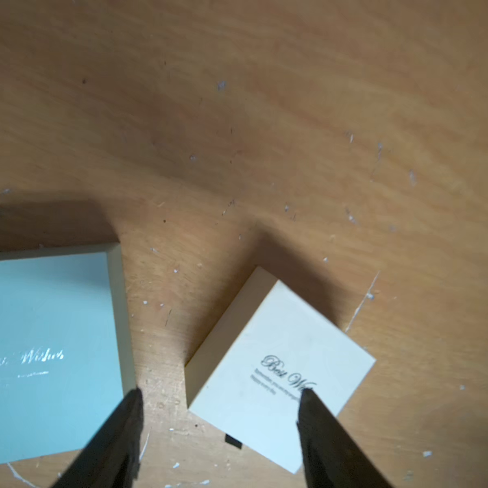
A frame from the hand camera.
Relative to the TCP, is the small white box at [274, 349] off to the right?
Yes.
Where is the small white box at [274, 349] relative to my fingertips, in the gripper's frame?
Right by 0.035 m, down by 0.027 m, forward by 0.046 m.
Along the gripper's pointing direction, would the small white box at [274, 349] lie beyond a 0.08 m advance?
No.
